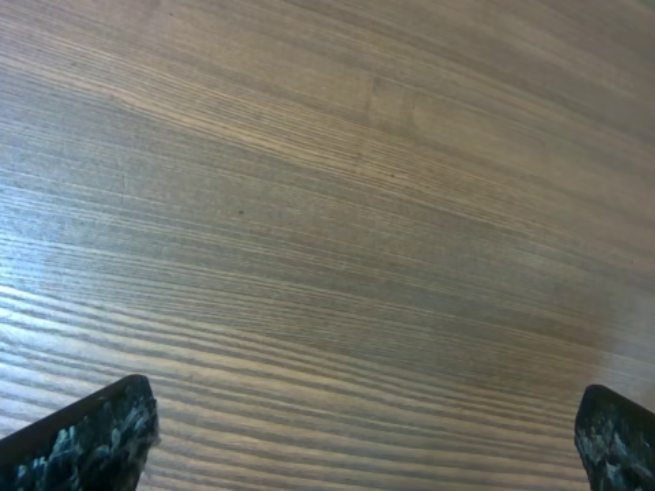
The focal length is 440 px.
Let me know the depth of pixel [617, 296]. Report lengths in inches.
13.7

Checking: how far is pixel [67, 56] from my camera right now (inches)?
11.4

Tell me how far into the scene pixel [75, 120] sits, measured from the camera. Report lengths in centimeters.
27.7

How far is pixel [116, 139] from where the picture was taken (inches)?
11.0

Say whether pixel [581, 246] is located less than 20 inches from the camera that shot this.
yes

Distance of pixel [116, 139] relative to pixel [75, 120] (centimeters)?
2.5

